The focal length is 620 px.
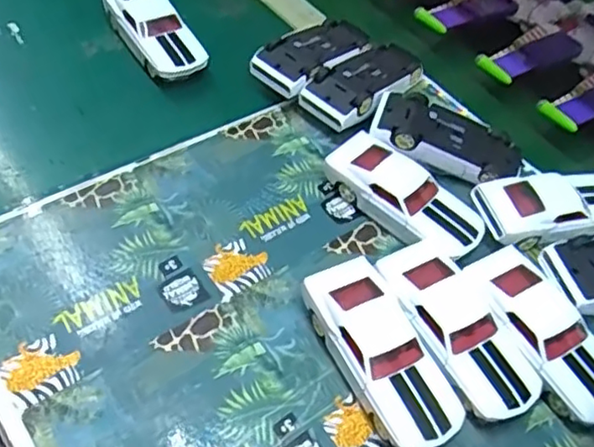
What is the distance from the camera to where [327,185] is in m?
0.505

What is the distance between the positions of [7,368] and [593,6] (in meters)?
0.672

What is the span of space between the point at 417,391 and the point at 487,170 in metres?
0.210

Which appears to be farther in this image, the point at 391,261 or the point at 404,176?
the point at 404,176

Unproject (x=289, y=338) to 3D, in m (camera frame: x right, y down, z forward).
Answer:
(-0.005, 0.077, 0.420)

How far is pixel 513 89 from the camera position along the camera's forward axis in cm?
63.2

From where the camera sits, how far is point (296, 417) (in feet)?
1.267

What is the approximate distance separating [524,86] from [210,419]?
0.452 m

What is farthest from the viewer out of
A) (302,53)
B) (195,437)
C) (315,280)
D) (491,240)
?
(302,53)

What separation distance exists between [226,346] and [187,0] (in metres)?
0.424

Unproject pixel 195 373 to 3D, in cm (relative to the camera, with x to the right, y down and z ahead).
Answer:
(-6.5, 9.5, 39.6)

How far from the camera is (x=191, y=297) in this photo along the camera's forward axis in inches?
16.95

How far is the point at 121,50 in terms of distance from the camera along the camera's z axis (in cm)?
57.2

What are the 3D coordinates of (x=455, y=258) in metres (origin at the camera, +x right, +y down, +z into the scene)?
(0.115, 0.025, 0.452)

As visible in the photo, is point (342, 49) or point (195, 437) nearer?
point (195, 437)

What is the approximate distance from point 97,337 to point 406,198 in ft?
0.785

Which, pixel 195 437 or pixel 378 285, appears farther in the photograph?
pixel 378 285

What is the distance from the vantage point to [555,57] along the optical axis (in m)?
0.618

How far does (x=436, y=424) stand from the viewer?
371mm

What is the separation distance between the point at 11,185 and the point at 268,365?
0.240 metres

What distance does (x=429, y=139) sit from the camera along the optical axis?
19.63 inches

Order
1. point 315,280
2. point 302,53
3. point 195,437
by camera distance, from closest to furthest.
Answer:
point 195,437 < point 315,280 < point 302,53

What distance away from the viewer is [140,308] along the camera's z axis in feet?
1.383
